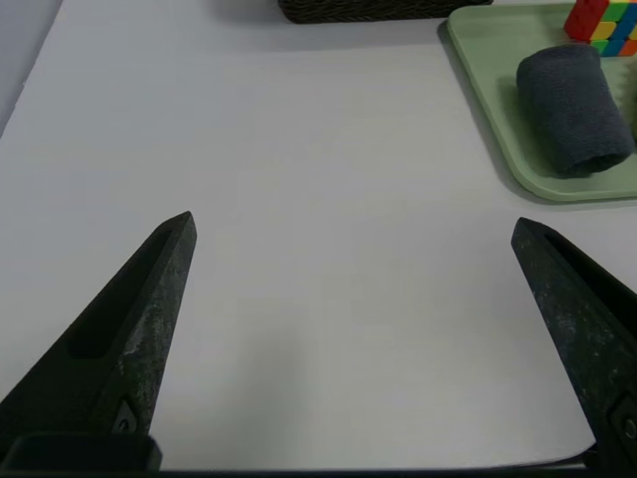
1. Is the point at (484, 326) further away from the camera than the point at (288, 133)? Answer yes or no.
no
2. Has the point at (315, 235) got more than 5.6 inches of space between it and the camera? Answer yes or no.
yes
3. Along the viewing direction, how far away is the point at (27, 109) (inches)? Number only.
15.4
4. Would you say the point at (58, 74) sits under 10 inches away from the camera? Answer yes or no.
no
